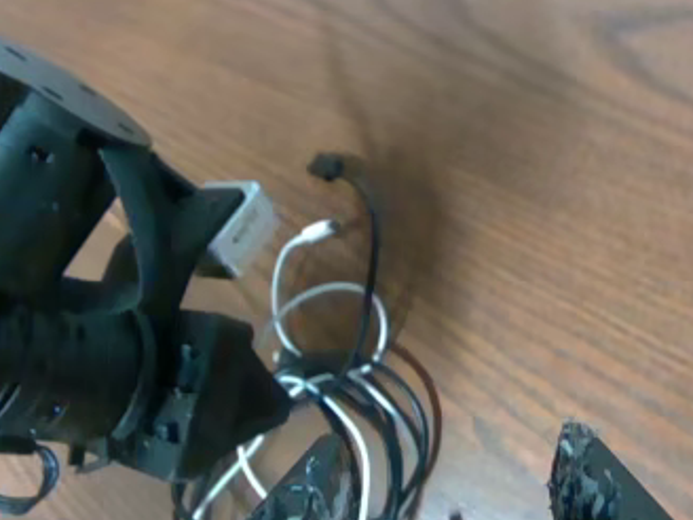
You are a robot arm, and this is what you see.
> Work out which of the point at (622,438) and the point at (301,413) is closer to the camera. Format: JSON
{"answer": "point at (622,438)"}
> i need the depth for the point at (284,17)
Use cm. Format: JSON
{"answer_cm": 51.7}
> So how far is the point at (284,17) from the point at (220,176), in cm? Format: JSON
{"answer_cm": 12.9}
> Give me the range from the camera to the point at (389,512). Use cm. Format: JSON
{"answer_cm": 36.6}
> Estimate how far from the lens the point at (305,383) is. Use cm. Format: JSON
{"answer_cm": 40.7}
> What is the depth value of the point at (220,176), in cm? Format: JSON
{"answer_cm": 49.8}
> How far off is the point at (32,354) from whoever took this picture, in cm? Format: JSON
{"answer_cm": 24.5}
